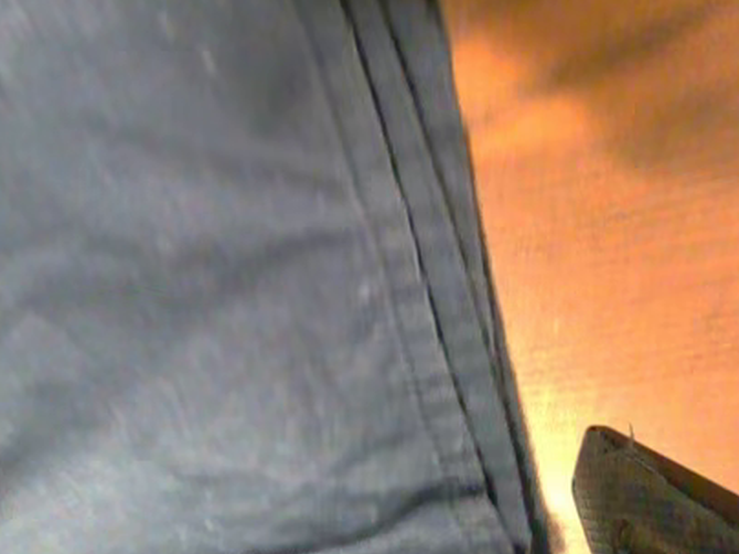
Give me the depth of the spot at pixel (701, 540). Looks like 74 millimetres.
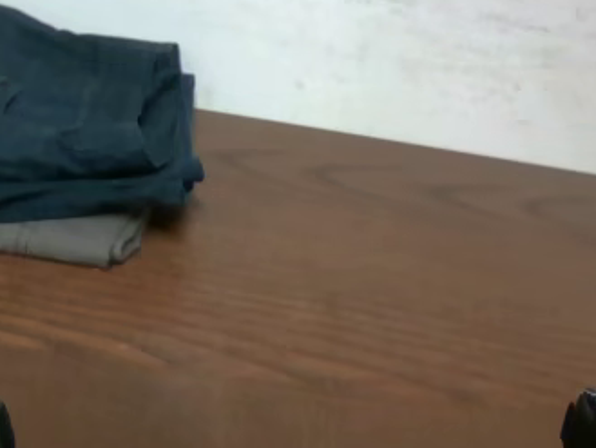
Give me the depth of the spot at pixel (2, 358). Looks like 300 millimetres.
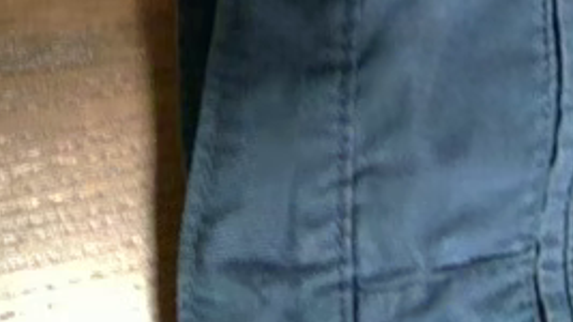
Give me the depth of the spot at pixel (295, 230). Looks like 152 millimetres.
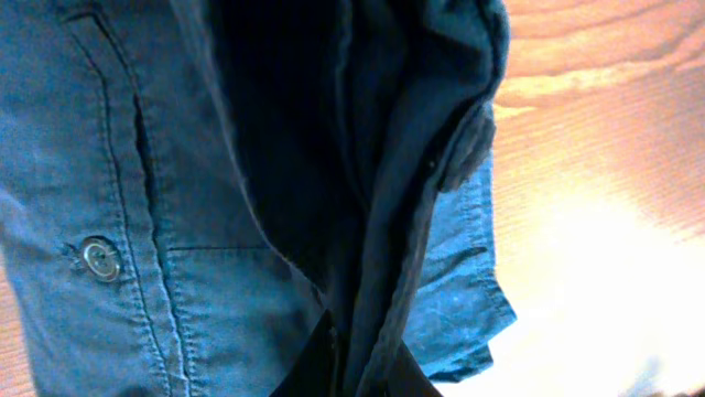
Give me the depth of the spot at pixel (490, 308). Looks like 289 millimetres.
